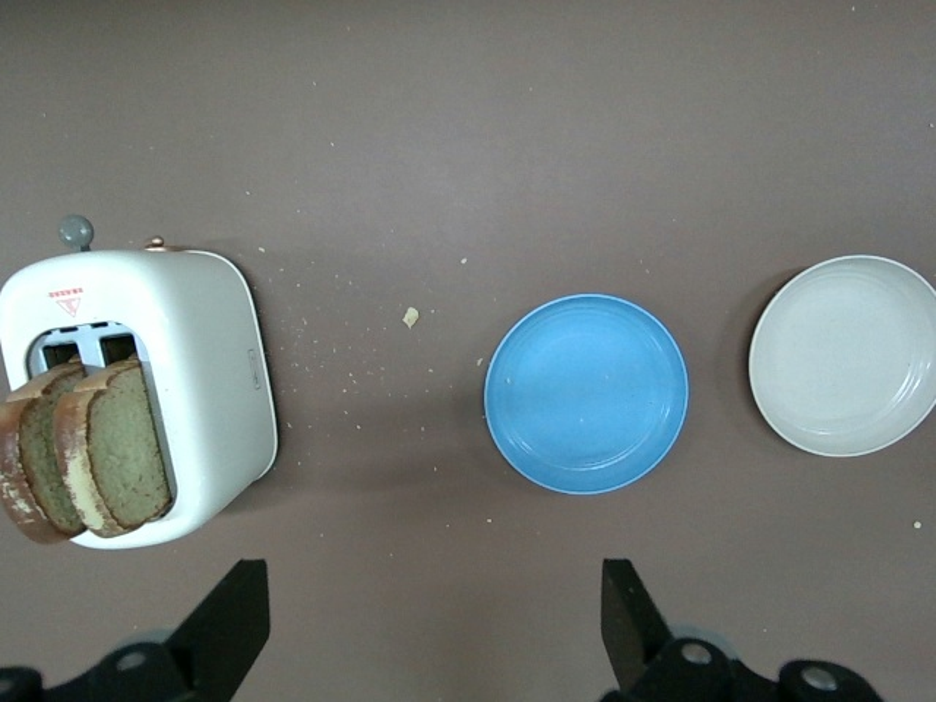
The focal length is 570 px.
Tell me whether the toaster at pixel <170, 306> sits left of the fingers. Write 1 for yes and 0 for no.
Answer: 1
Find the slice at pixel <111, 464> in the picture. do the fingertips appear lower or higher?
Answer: The fingertips are lower in the picture.
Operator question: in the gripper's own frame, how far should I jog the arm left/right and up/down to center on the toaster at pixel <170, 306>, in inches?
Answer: It's 8.2 in left and 3.0 in up.
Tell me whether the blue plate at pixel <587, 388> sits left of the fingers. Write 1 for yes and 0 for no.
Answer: 0
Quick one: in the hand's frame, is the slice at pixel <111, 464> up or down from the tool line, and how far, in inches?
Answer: Move 0.9 in down.
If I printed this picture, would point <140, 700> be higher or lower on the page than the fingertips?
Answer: Point <140, 700> is lower in the picture.
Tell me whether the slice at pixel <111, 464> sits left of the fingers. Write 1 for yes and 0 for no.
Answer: 1
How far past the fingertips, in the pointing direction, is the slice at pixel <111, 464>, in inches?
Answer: 7.7 in more.
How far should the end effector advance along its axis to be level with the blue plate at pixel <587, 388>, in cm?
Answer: Close to 40.2 cm.
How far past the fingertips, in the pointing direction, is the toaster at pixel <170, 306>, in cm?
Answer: I'd say 24.9 cm.
